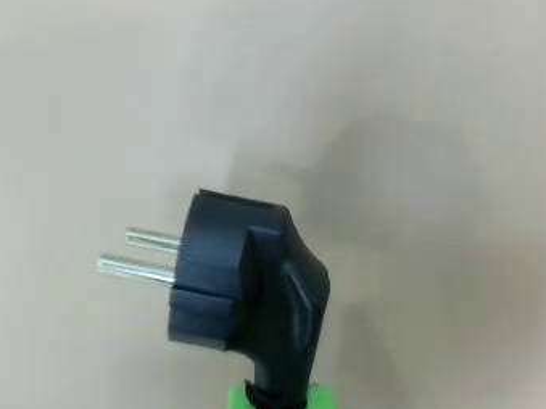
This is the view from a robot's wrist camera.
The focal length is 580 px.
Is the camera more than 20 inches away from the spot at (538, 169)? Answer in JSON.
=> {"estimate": false}
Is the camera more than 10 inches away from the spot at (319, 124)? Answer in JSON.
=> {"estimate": false}
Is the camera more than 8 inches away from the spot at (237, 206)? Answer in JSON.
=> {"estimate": false}
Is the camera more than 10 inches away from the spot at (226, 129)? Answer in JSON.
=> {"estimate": false}
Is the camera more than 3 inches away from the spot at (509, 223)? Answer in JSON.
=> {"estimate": true}
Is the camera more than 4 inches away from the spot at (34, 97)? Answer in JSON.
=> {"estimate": true}
